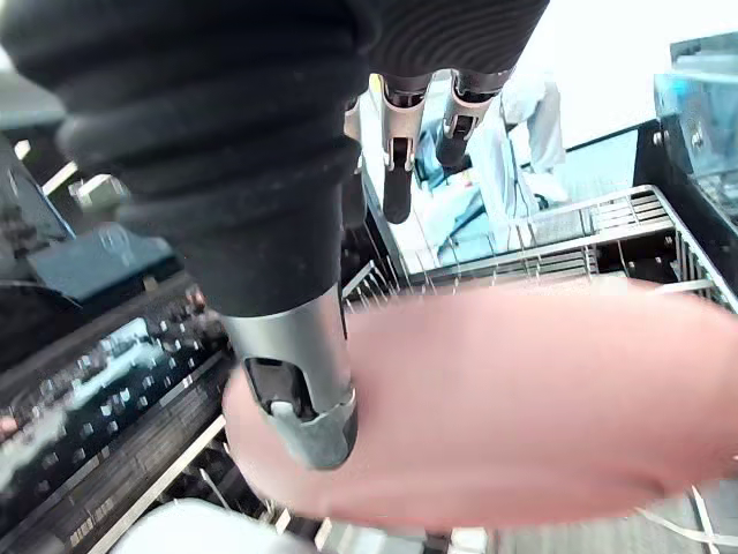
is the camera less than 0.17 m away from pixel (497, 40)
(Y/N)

Y

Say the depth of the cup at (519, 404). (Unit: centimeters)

I'd estimate 10.5 cm.

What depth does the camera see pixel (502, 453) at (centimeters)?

Around 10.6 cm.

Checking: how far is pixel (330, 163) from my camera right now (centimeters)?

Roughly 5.5 cm.

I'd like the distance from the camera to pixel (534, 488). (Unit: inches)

4.1 in from the camera.

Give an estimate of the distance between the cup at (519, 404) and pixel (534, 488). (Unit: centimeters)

I get 2.6 cm.

